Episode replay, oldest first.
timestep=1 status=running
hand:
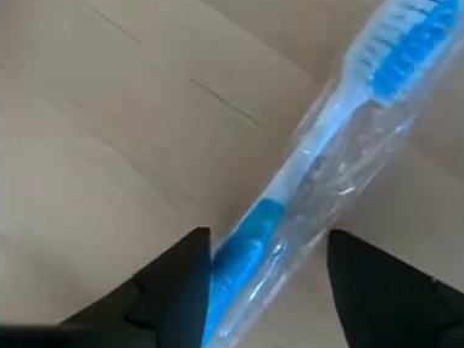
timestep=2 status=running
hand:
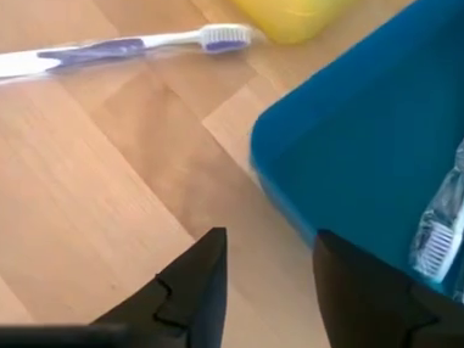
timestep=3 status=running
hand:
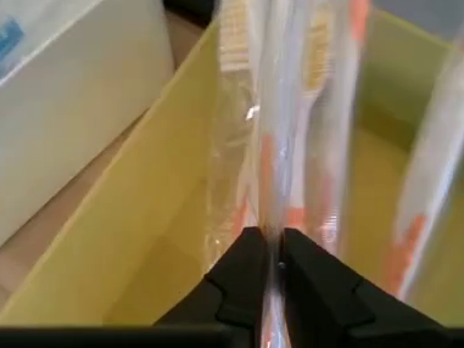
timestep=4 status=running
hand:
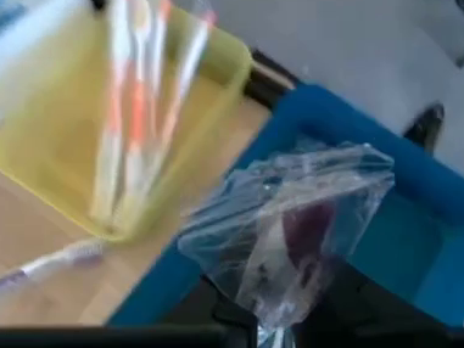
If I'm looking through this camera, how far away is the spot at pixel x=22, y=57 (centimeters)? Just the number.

32.7

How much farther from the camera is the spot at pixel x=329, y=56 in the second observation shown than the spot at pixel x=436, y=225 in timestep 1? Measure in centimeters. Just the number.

14.5

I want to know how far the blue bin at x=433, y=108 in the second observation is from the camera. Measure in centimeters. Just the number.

24.0

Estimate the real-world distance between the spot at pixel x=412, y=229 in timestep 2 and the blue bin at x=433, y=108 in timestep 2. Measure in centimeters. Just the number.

7.6

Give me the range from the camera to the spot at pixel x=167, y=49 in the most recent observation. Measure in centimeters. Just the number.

33.3

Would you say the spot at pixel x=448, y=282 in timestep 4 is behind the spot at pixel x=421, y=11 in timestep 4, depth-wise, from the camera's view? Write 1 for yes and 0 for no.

0

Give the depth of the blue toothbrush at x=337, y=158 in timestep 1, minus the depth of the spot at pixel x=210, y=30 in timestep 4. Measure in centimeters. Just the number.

-21.4

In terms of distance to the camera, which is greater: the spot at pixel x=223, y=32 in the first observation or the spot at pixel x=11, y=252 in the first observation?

spot at pixel x=11, y=252 in the first observation

